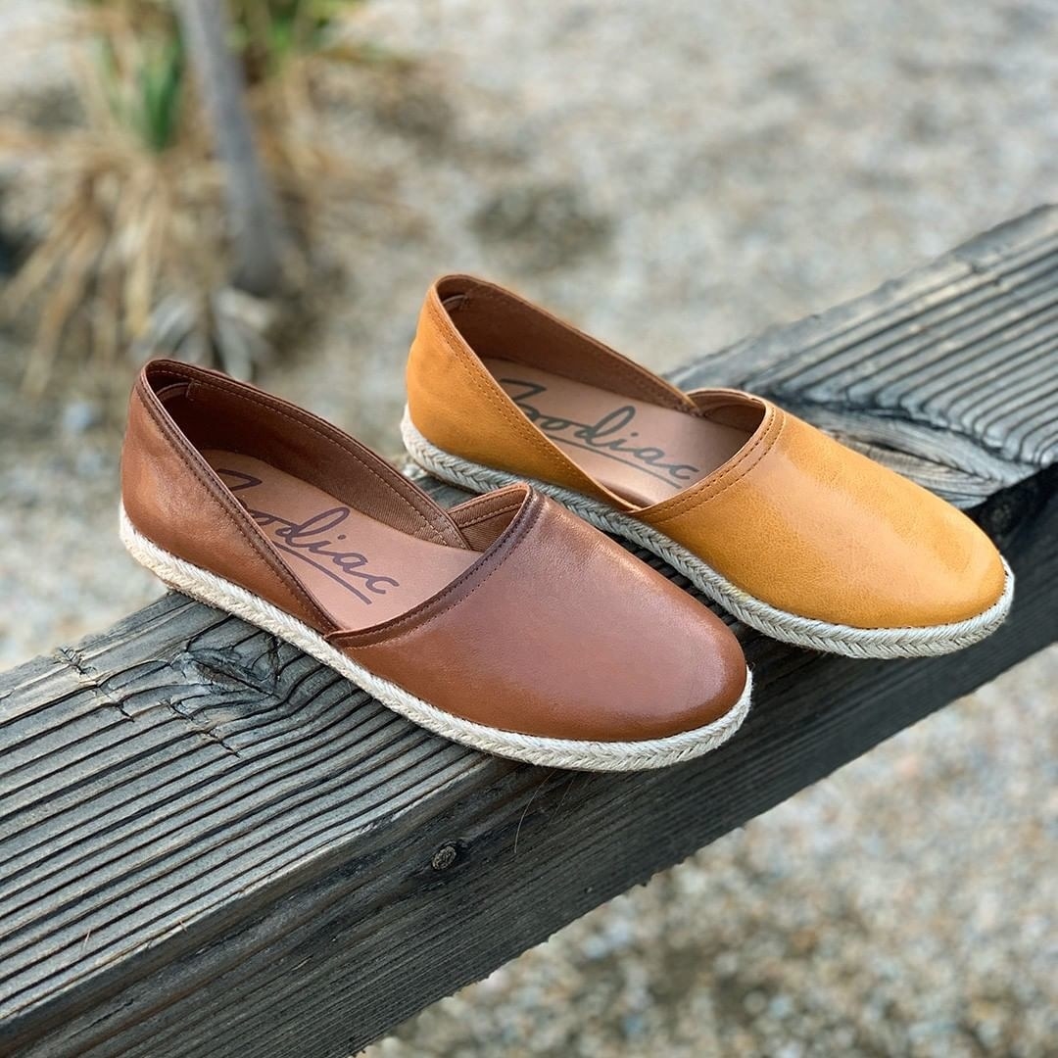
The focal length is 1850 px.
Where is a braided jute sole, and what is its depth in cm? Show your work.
Position in the image: (421, 709)
Endpoints: (120, 536), (688, 759)
Size in the image = √((688 − 120)² + (759 − 536)²) = 610 px
Physical size ≈ 19.6 cm
Depth = focal length × physical size ÷ size in the image = 1850 × 19.6 ÷ 610 = 59.4 cm
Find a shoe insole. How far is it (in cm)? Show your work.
Position in the image: (340, 546)
Endpoints: (202, 453), (428, 597)
Size in the image = √((428 − 202)² + (597 − 453)²) = 268 px
Physical size ≈ 10.0 cm
Depth = focal length × physical size ÷ size in the image = 1850 × 10.0 ÷ 268 = 69.0 cm
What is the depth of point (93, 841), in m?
0.562
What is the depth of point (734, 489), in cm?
64.9
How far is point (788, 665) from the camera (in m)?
0.649
